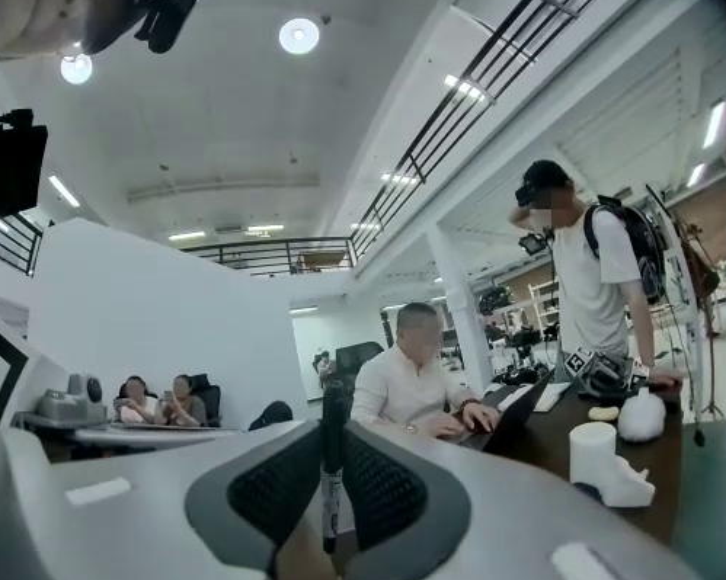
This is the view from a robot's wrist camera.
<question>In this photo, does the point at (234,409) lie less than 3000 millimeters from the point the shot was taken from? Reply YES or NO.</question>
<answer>YES</answer>
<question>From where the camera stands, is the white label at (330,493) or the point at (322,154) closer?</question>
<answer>The white label at (330,493) is closer.</answer>
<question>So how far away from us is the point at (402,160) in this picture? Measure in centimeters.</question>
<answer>Roughly 263.1 centimeters.</answer>
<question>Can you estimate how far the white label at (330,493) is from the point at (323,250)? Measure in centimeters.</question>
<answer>Looks like 373.4 centimeters.</answer>
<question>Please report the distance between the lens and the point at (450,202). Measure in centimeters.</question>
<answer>The camera is 197.0 centimeters from the point at (450,202).</answer>
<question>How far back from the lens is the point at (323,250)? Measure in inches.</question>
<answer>Around 144.9 inches.</answer>
